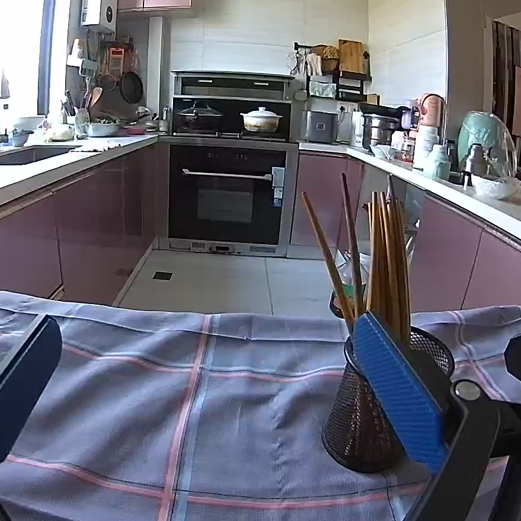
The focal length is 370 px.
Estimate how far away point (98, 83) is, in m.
2.451
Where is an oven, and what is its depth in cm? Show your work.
Pixel: (232, 191)
Opposite edges: (167, 192), (293, 200)
Size in pixels = √((293 − 167)² + (200 − 192)²) = 126 px
True size ≈ 84.0 cm
Distance = focal length × true size / size in pixels = 370 × 84.0 / 126 = 246.7 cm
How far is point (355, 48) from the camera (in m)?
2.525
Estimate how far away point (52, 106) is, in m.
2.135
